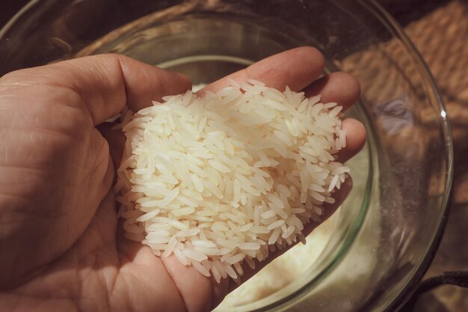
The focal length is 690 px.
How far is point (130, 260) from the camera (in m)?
0.248
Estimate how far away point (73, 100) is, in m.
0.233
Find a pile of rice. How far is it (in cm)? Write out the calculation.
Location: (228, 174)
Opposite edges: (120, 208), (345, 138)
Apparent size = √((345 − 120)² + (208 − 138)²) = 236 px
Actual size ≈ 8.5 cm
Distance = focal length × actual size ÷ apparent size = 690 × 8.5 ÷ 236 = 24.9 cm
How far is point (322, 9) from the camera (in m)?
0.321
